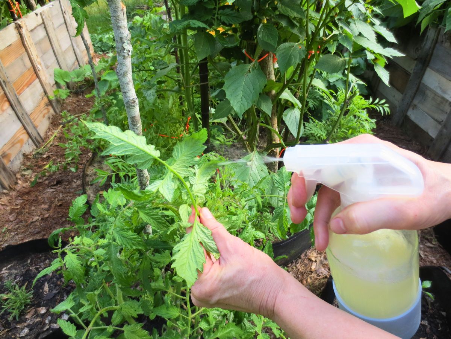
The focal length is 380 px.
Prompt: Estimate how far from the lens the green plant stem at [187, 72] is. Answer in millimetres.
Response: around 1464 mm

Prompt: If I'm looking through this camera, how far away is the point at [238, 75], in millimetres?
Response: around 1256 mm

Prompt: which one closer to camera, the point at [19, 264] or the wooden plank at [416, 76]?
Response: the point at [19, 264]

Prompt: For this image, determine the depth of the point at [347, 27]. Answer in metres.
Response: around 1.245 m

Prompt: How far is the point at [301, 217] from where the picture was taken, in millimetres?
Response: around 1011 mm

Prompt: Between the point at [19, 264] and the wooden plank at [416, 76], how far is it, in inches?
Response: around 97.2 in

